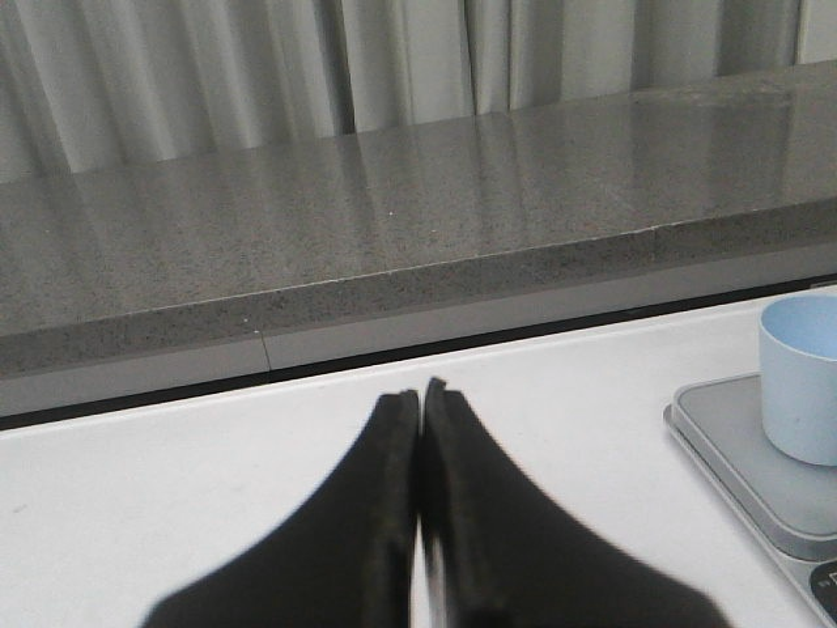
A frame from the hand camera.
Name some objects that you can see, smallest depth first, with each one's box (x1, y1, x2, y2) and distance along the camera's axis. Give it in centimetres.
- gray kitchen scale: [664, 374, 837, 628]; 36.5 cm
- light blue cup: [760, 296, 837, 466]; 39.9 cm

